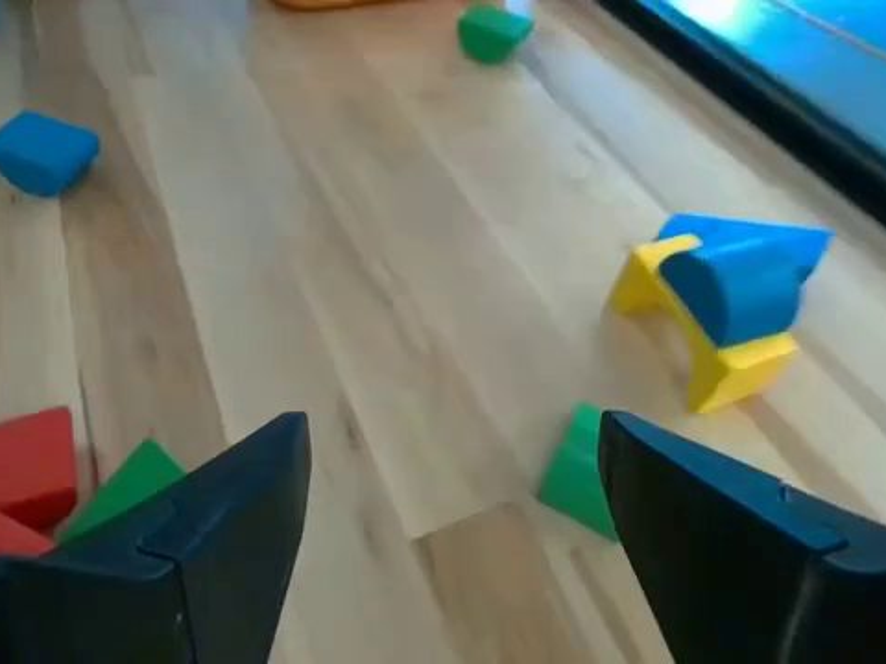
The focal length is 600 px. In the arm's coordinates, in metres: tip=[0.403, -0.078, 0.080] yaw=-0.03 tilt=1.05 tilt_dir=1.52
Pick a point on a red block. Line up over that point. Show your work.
Red block: pixel (0, 467)
Going straight down, the gripper lands at: (427, 587)
Offset right in the picture ≈ -0.126 m
Offset up in the picture ≈ 0.024 m
Picture right, in the arm's axes = (cos(yaw), sin(yaw)) = (cos(-0.03), sin(-0.03)) = (1.000, -0.030)
Picture up, in the arm's axes = (-sin(yaw), cos(yaw)) = (0.030, 1.000)
Move = offset right * picture right + offset up * picture up = -0.126 * (1.000, -0.030) + 0.024 * (0.030, 1.000) = (-0.125, 0.028) m
New position = tip + move = (0.403, -0.078) + (-0.125, 0.028) = (0.278, -0.050) m
Distance to move = sqrt((-0.125)^2 + 0.028^2) = 0.128 m
Already lined up (within 0.02 m)? 0.128 >= 0.02, so no
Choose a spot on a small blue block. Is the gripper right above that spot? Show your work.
Small blue block: pixel (43, 150)
Going straight down, the gripper lands at: (427, 587)
Offset right in the picture ≈ -0.166 m
Offset up in the picture ≈ 0.170 m
Picture right, in the arm's axes = (cos(yaw), sin(yaw)) = (cos(-0.03), sin(-0.03)) = (1.000, -0.030)
Picture up, in the arm's axes = (-sin(yaw), cos(yaw)) = (0.030, 1.000)
Move = offset right * picture right + offset up * picture up = -0.166 * (1.000, -0.030) + 0.170 * (0.030, 1.000) = (-0.161, 0.175) m
New position = tip + move = (0.403, -0.078) + (-0.161, 0.175) = (0.242, 0.097) m
Distance to move = sqrt((-0.161)^2 + 0.175^2) = 0.238 m
Lined up (within 0.02 m)? 0.238 >= 0.02, so no
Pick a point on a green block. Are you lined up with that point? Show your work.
Green block: pixel (148, 471)
Going straight down, the gripper lands at: (427, 587)
Offset right in the picture ≈ -0.081 m
Offset up in the picture ≈ 0.022 m
Picture right, in the arm's axes = (cos(yaw), sin(yaw)) = (cos(-0.03), sin(-0.03)) = (1.000, -0.030)
Picture up, in the arm's axes = (-sin(yaw), cos(yaw)) = (0.030, 1.000)
Move = offset right * picture right + offset up * picture up = -0.081 * (1.000, -0.030) + 0.022 * (0.030, 1.000) = (-0.080, 0.024) m
New position = tip + move = (0.403, -0.078) + (-0.080, 0.024) = (0.323, -0.054) m
Distance to move = sqrt((-0.080)^2 + 0.024^2) = 0.084 m
Lined up (within 0.02 m)? 0.084 >= 0.02, so no
